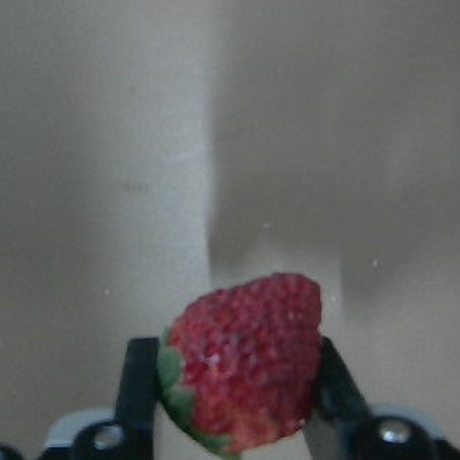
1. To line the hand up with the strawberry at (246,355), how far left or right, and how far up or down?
right 0.002 metres, up 0.017 metres
